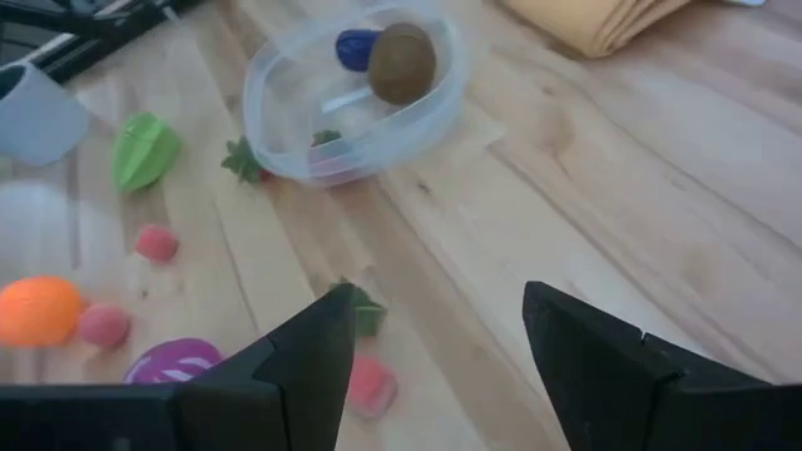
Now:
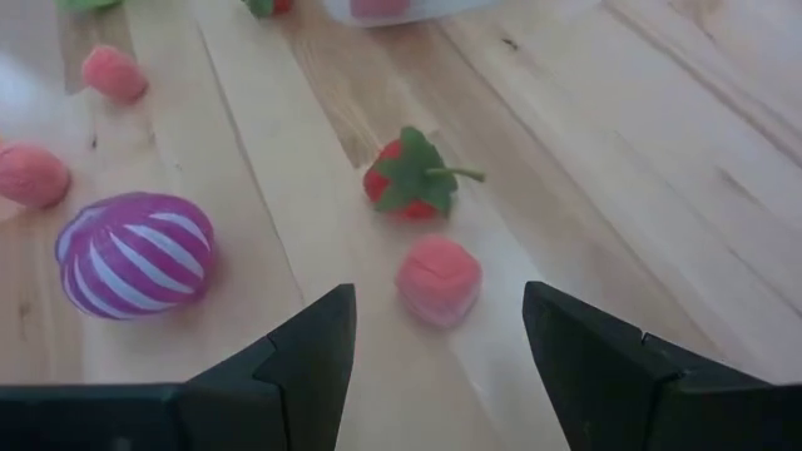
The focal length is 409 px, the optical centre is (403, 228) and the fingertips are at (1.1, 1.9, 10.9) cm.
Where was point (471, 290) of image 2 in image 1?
[382, 394]
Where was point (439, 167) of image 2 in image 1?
[362, 304]
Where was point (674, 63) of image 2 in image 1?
[539, 195]
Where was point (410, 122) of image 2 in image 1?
[353, 261]
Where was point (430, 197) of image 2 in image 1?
[360, 327]
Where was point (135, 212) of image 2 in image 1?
[171, 358]
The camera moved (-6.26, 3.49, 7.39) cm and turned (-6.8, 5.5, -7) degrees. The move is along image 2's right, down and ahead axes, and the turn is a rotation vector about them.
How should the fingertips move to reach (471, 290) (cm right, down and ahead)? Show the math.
In image 1: (382, 394)
Lens distortion: small
With the camera's turn undone = (382, 394) rotated by (6.8, -5.5, 7) degrees = (327, 335)
Disparity in x = 327 - 471 = -144 px
Pixels from centre = 327 - 403 = -76 px
Depth = (focal length * move right - pixels from centre * move ahead) / disparity = (409 * (-6.26) - (-76) * 7.39) / (-144) = (-2560.34 - (-561.64)) / (-144) = -1998.7 / (-144) = 13.9 cm
Right of the camera = (x - centre x) * depth / focal length = (471 - 403) * 13.9 / 409 = 2.3 cm
Down from the camera = (y - centre y) * depth / focal length = (290 - 228) * 13.9 / 409 = 2.1 cm
From the fingertips = (right, down, depth) - fingertips = (2.3, 2.1, 13.9) - (1.1, 1.9, 10.9) = (1.2, 0.2, 3.0) cm
If I closed now, would that point be between the fingertips? no
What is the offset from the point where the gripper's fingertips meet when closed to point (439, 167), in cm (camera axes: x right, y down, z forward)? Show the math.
In image 1: (362, 304)
Lens distortion: small
With the camera's turn undone = (362, 304) rotated by (6.8, -5.5, 7) degrees = (317, 248)
Disparity in x = 317 - 439 = -122 px
Pixels from centre = 317 - 403 = -86 px
Depth = (focal length * move right - pixels from centre * move ahead) / disparity = (409 * (-6.26) - (-86) * 7.39) / (-122) = (-2560.34 - (-635.54)) / (-122) = -1924.8 / (-122) = 15.8 cm
Right of the camera = (x - centre x) * depth / focal length = (439 - 403) * 15.8 / 409 = 1.4 cm
Down from the camera = (y - centre y) * depth / focal length = (167 - 228) * 15.8 / 409 = -2.4 cm
From the fingertips = (right, down, depth) - fingertips = (1.4, -2.4, 15.8) - (1.1, 1.9, 10.9) = (0.3, -4.3, 4.9) cm
If I closed now, would that point be between the fingertips? no
